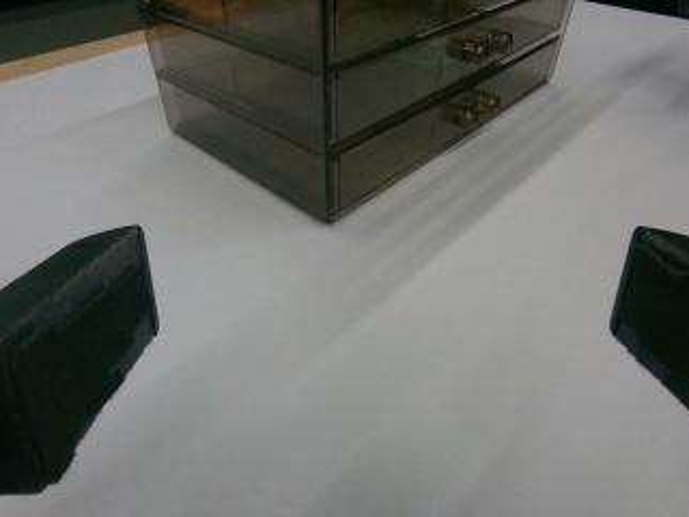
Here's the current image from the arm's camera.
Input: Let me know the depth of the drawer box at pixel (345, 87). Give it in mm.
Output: ~183 millimetres
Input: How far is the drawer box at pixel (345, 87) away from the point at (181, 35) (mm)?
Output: ~96 millimetres
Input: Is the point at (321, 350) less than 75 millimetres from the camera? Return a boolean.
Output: false
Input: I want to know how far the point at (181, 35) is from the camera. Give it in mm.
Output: ~223 millimetres
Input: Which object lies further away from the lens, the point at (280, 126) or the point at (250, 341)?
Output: the point at (280, 126)
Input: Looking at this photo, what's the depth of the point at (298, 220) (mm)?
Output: ~221 millimetres
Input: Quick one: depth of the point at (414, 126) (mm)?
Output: ~231 millimetres
